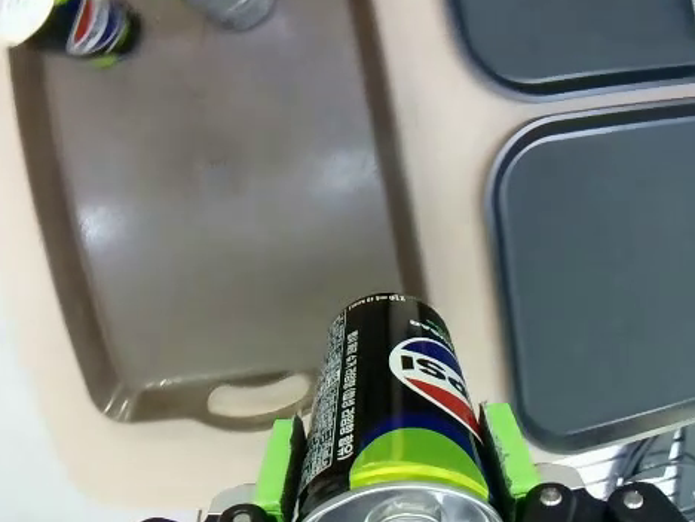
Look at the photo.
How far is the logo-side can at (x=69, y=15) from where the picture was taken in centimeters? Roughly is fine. 27 centimetres.
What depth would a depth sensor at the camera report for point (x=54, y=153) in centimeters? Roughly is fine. 39 centimetres.
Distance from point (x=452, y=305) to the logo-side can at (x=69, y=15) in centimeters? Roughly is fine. 33 centimetres.
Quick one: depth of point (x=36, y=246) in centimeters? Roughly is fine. 41 centimetres.
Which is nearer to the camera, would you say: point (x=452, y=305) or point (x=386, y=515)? Point (x=386, y=515).
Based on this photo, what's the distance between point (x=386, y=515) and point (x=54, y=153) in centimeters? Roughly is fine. 40 centimetres.
